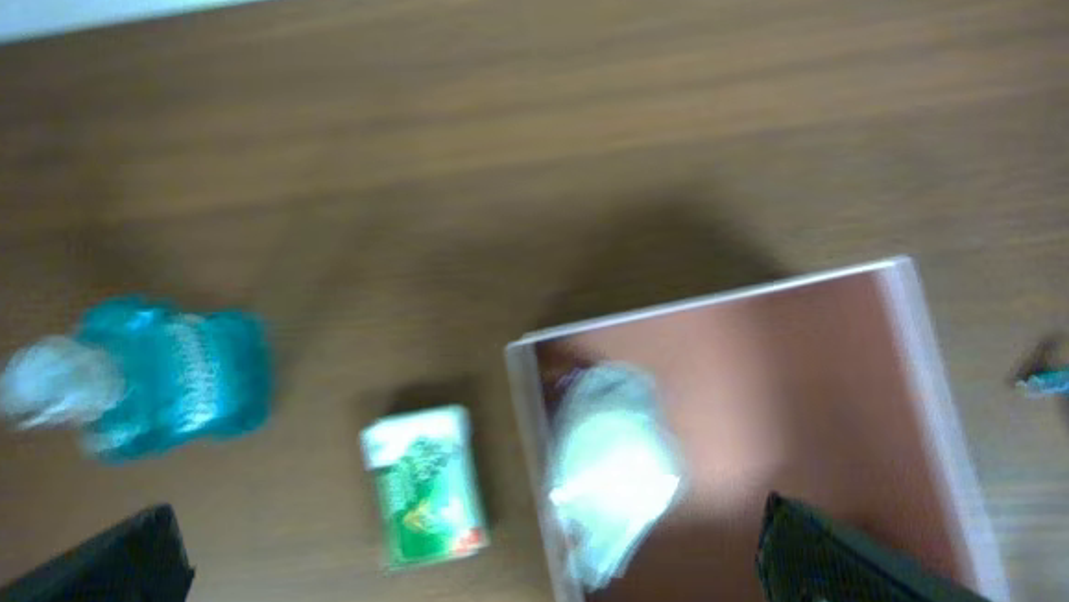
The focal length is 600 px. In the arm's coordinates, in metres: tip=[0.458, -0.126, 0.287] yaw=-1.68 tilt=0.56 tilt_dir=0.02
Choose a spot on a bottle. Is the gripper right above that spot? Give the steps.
Bottle: at (156, 381)
Where the gripper would land: (515, 420)
Gap right in the image ≈ -0.174 m
Gap up in the image ≈ 0.023 m
Image right, in the arm's axes = (cos(yaw), sin(yaw)) = (cos(-1.68), sin(-1.68)) = (-0.109, -0.994)
Image up, in the arm's axes = (-sin(yaw), cos(yaw)) = (0.994, -0.109)
Move = gap right · image right + gap up · image up = -0.174 · (-0.109, -0.994) + 0.023 · (0.994, -0.109) = (0.042, 0.170) m
Target = tip + move = (0.458, -0.126) + (0.042, 0.170) = (0.500, 0.044) m
Distance to move = √(0.042² + 0.170²) = 0.175 m
Lined up (within 0.02 m)? 0.175 ≥ 0.02, so no
